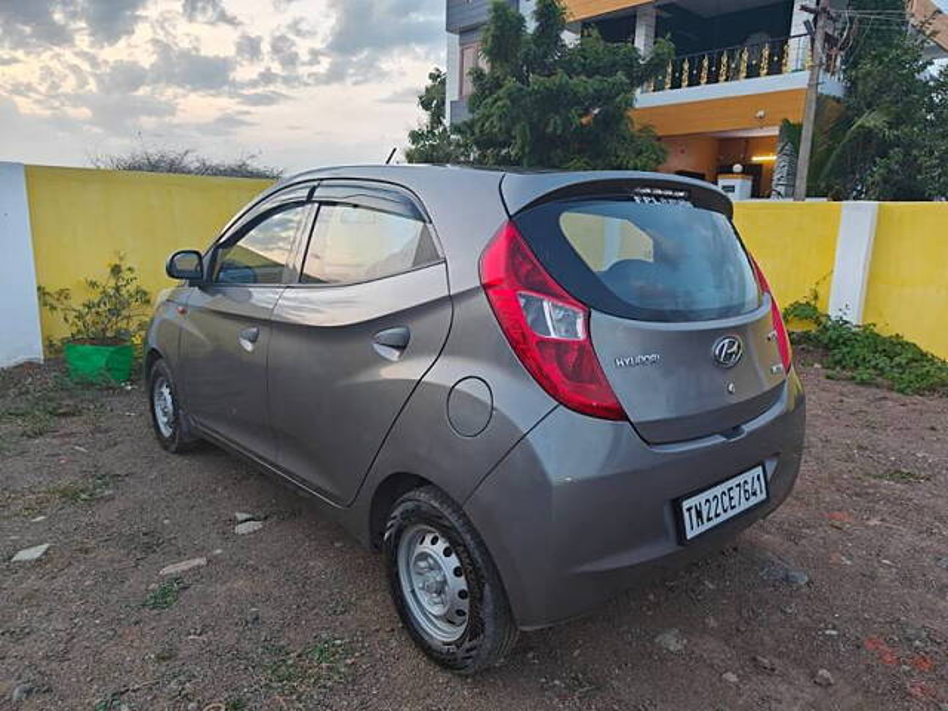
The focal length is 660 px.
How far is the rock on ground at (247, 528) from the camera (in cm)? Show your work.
Endpoints: (234, 531), (263, 523)
Actual size ≈ 14.0 cm
Apparent size = sqrt((263 - 234)^2 + (531 - 523)^2) = 30 px
Depth = focal length * actual size / apparent size = 660 * 14.0 / 30 = 308.0 cm
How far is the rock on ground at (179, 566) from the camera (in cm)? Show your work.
Endpoints: (158, 573), (206, 560)
Actual size ≈ 20.3 cm
Apparent size = sqrt((206 - 158)^2 + (573 - 560)^2) = 50 px
Depth = focal length * actual size / apparent size = 660 * 20.3 / 50 = 268.0 cm
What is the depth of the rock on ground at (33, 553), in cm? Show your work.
Endpoints: (11, 560), (48, 549)
Actual size ≈ 16.4 cm
Apparent size = sqrt((48 - 11)^2 + (560 - 549)^2) = 39 px
Depth = focal length * actual size / apparent size = 660 * 16.4 / 39 = 277.5 cm
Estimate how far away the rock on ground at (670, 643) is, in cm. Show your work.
Endpoints: (655, 641), (685, 641)
Actual size ≈ 10.6 cm
Apparent size = 685 - 655 = 30 px
Depth = focal length * actual size / apparent size = 660 * 10.6 / 30 = 233.2 cm
